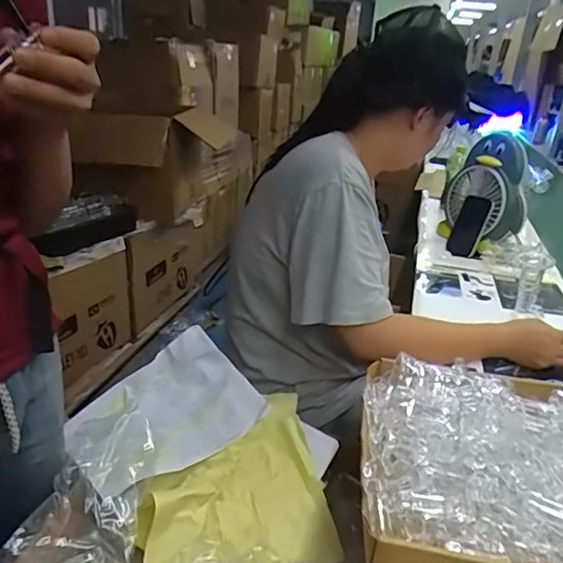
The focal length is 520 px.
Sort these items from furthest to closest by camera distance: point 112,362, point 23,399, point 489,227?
point 112,362
point 489,227
point 23,399

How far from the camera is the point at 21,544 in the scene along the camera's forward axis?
1.906 feet

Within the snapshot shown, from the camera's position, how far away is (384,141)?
0.935 meters

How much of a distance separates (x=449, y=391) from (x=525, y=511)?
132 mm

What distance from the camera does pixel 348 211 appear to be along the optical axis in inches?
31.71

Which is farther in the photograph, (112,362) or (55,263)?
(112,362)

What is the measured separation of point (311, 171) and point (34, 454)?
0.558 m

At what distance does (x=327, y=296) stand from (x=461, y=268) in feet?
1.883

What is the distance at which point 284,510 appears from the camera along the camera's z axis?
0.723m

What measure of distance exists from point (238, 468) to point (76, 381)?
1.335 metres

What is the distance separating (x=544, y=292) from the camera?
1127 mm

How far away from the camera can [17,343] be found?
565mm

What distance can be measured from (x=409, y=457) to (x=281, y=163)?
1.864 feet

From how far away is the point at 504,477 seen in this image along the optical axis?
516 mm

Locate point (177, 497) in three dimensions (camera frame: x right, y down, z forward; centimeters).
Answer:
(-13.2, 27.4, 65.8)

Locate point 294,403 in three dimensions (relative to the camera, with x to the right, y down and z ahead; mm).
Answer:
(20, 195, 832)

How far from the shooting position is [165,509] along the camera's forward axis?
0.639m

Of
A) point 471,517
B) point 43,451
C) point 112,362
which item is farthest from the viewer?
point 112,362

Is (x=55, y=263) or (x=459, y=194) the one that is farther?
(x=55, y=263)

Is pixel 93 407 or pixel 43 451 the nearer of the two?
pixel 43 451

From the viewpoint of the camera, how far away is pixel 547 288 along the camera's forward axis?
1132 mm

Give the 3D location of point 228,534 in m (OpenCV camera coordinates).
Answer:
(-0.069, 0.333, 0.682)

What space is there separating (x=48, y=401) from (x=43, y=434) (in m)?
0.055
